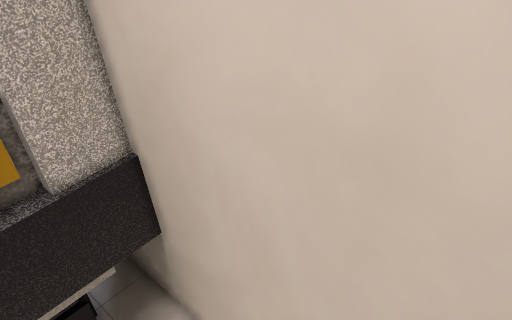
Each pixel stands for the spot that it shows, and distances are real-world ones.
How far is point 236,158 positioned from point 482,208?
0.328 meters

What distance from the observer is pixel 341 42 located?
0.385 meters

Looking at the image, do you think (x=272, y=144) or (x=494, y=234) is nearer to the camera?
(x=494, y=234)

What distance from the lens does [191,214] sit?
0.815m

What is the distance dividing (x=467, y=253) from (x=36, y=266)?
719 millimetres

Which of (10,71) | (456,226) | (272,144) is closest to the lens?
(456,226)

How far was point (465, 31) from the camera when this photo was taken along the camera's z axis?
1.002ft

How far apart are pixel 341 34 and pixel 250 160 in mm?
245

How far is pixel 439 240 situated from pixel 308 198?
16.4cm

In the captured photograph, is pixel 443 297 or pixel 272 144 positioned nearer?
pixel 443 297

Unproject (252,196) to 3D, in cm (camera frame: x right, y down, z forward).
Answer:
(-0.5, 5.3, 62.4)

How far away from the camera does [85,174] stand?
0.813m

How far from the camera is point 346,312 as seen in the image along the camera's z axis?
0.596 metres

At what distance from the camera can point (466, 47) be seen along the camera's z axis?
31.0 centimetres

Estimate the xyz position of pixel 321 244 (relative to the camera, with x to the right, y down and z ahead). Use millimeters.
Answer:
(85, 110, 559)

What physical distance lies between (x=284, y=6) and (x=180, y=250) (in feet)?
2.220

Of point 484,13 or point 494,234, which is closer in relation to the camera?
point 484,13

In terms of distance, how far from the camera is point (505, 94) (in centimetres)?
30.7

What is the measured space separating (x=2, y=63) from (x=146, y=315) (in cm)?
75.4

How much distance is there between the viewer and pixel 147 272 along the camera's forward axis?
1.252m

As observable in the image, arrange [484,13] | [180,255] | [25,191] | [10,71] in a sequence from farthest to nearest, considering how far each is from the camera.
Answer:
1. [180,255]
2. [25,191]
3. [10,71]
4. [484,13]

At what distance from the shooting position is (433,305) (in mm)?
466

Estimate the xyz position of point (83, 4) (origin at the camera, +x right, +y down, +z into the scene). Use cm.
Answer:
(-28.0, -25.2, 69.8)
